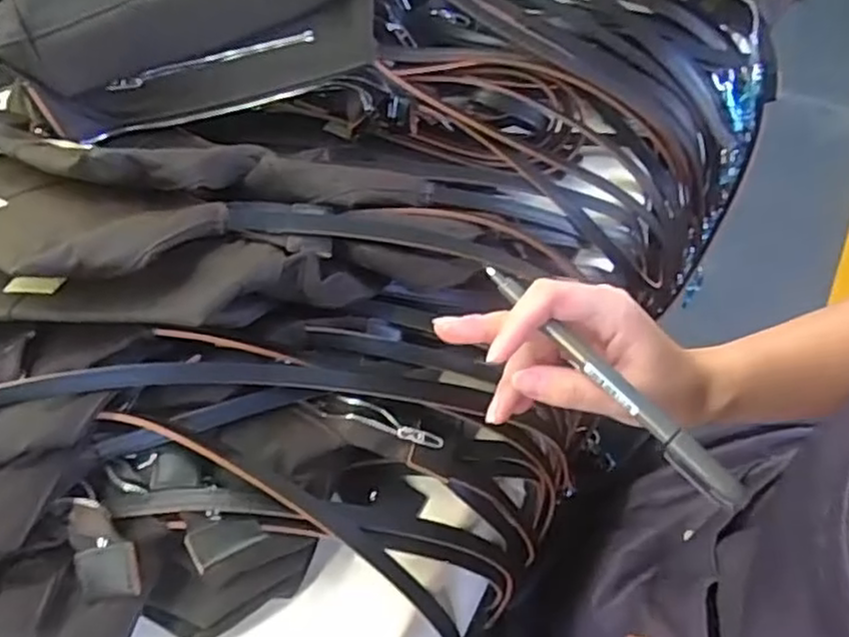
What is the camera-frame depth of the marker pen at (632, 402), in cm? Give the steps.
Edges: (489, 267), (740, 507)
Actual size across the line of sight ~ 16.5 cm
Size in pixels = sqrt((740 - 489)**2 + (507 - 267)**2) = 347 px
Focal length ~ 690 px
Distance = focal length * actual size / size in pixels = 690 * 16.5 / 347 = 32.8 cm
